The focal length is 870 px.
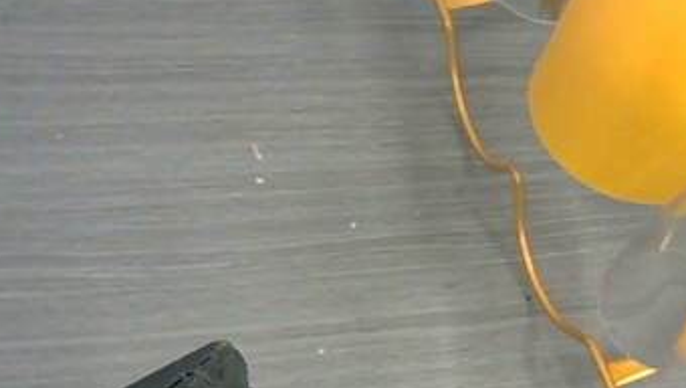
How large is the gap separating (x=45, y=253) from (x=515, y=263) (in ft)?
0.792

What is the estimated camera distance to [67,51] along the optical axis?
0.531 metres

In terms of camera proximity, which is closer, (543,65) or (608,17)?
(608,17)

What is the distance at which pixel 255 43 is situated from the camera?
53.8cm

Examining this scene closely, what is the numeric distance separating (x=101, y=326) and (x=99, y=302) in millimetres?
13

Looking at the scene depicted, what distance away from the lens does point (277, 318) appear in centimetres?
46.3

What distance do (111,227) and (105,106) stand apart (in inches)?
2.86

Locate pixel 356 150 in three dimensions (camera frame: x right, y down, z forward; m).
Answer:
(0.010, -0.024, 0.509)

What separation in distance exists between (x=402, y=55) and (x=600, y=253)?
16.9 cm

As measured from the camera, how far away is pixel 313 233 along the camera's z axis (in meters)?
0.485

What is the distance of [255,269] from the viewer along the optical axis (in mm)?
475

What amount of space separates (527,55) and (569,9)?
0.258 m

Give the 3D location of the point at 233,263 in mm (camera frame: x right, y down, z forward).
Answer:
(-55, 37, 476)

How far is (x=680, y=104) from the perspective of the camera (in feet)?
0.856

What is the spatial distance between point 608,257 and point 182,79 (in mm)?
261

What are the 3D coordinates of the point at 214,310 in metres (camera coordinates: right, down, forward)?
(-0.063, 0.060, 0.465)

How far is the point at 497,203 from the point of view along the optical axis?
49.6 centimetres

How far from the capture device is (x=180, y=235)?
0.483m

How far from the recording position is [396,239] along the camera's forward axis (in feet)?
1.591
